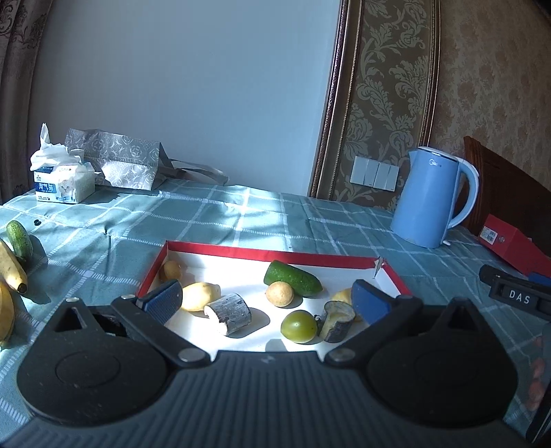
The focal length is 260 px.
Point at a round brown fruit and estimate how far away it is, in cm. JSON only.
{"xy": [279, 294], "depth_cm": 27.9}
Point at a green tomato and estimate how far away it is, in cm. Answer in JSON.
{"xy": [299, 326], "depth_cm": 22.7}
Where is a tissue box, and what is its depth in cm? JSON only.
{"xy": [64, 183], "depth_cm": 40.7}
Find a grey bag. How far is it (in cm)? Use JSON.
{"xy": [121, 164], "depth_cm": 53.8}
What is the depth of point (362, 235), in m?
0.54
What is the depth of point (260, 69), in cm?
71.8
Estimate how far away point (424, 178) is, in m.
0.53
